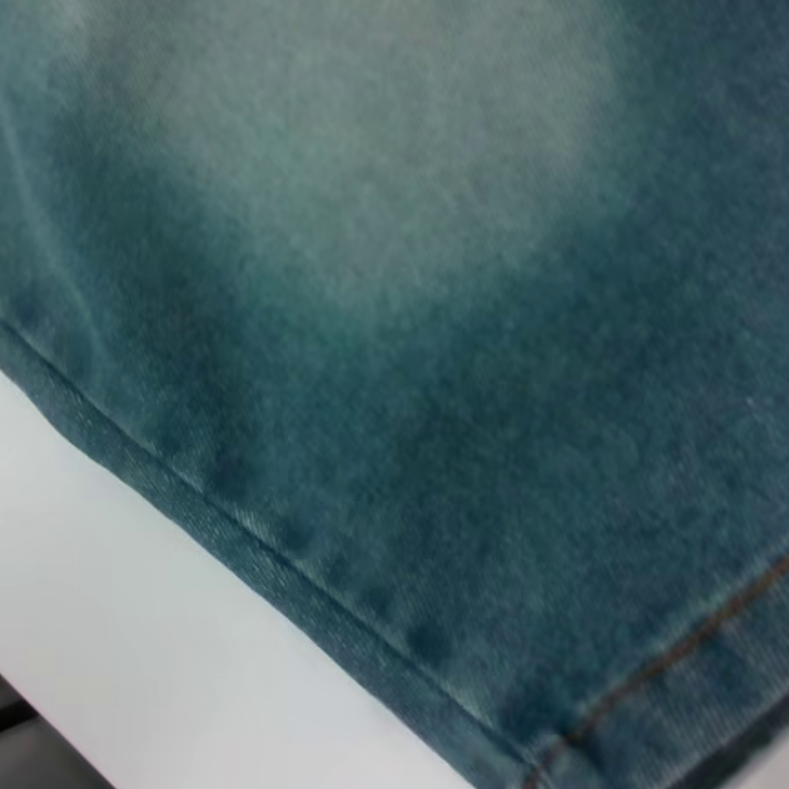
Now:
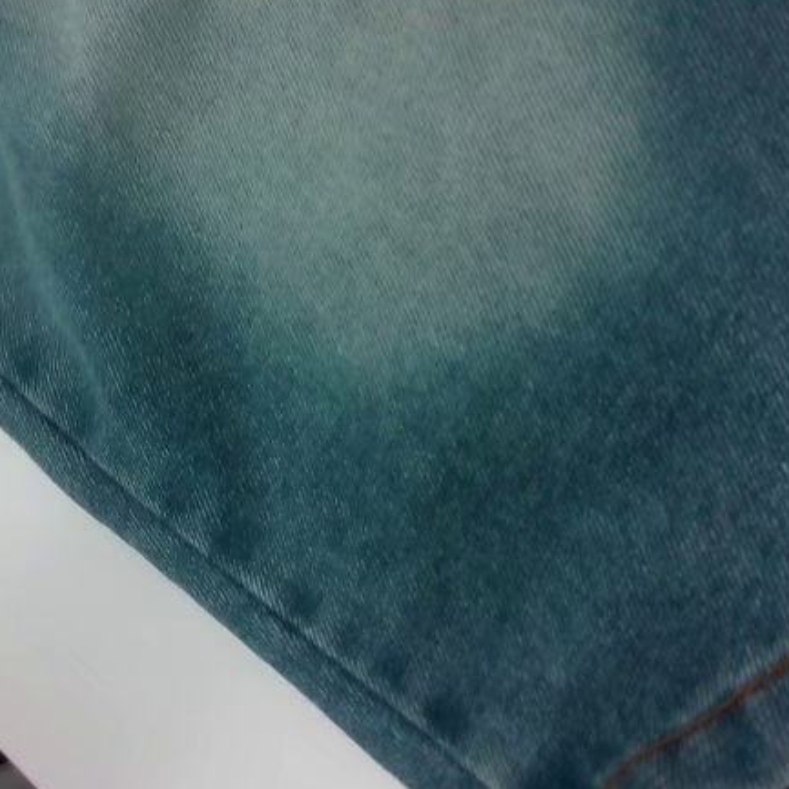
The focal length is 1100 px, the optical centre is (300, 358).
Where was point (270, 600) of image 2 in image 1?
[263, 535]
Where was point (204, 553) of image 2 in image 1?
[200, 490]
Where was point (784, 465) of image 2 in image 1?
[749, 399]
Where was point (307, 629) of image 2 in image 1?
[297, 562]
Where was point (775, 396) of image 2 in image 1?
[741, 332]
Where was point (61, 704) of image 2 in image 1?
[63, 635]
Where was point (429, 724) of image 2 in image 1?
[412, 651]
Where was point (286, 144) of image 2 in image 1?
[275, 92]
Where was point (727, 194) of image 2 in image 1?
[698, 137]
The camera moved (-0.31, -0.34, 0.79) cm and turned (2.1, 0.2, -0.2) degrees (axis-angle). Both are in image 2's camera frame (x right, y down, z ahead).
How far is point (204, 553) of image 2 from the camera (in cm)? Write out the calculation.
Same point in image 1: (200, 490)
Lens distortion: small
With the camera's turn undone = (200, 490) rotated by (-2.1, -0.2, 0.2) degrees = (195, 531)
Shift in y = 531 - 553 = -22 px
Pixels from centre = 531 - 358 = 173 px
Depth = (focal length * move down - pixels from centre * move ahead) / shift = (1100 * (-0.34) - 173 * 0.79) / (-22) = (-374 - 136.67) / (-22) = -510.67 / (-22) = 23.2 cm
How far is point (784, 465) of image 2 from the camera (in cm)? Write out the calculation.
Same point in image 1: (749, 399)
Lens distortion: small
With the camera's turn undone = (749, 399) rotated by (-2.1, -0.2, 0.2) degrees = (745, 441)
Shift in x = 745 - 784 = -39 px
Pixels from centre = 745 - 300 = 445 px
Depth = (focal length * move right - pixels from centre * move ahead) / shift = (1100 * (-0.31) - 445 * 0.79) / (-39) = (-341 - 351.55) / (-39) = -692.55 / (-39) = 17.8 cm
